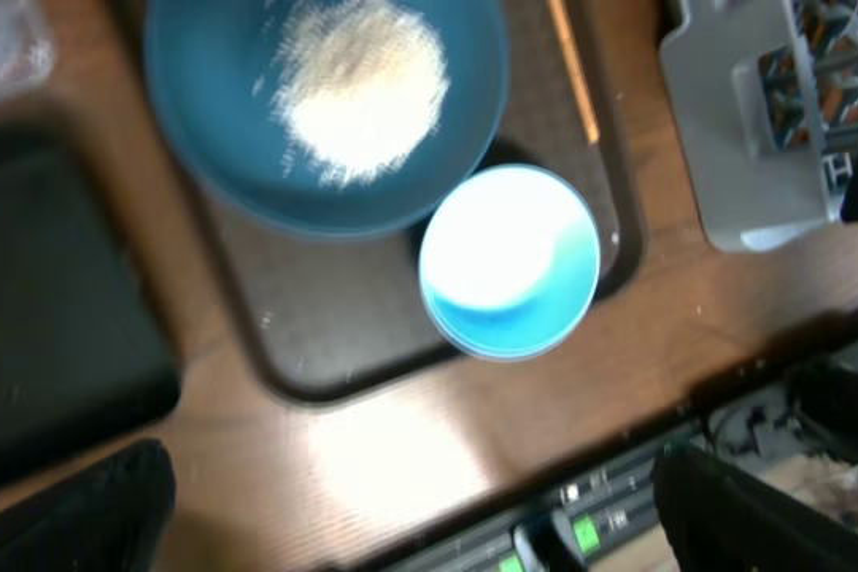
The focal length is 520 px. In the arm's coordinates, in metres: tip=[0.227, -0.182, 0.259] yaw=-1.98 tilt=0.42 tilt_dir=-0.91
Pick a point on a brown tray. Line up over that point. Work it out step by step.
Brown tray: at (340, 331)
Going straight down, the gripper lands at: (331, 302)
Gap right in the picture: about 0.007 m
Gap up in the picture: about -0.020 m
Picture right, in the arm's axes = (cos(yaw), sin(yaw)) = (cos(-1.98), sin(-1.98)) = (-0.398, -0.917)
Picture up, in the arm's axes = (-sin(yaw), cos(yaw)) = (0.917, -0.398)
Move = gap right * picture right + gap up * picture up = 0.007 * (-0.398, -0.917) + (-0.020) * (0.917, -0.398) = (-0.021, 0.002) m
Target = tip + move = (0.227, -0.182) + (-0.021, 0.002) = (0.206, -0.180) m
Distance to move = sqrt((-0.021)^2 + 0.002^2) = 0.021 m
Lined up before the move (within 0.02 m)? 0.021 >= 0.02, so no
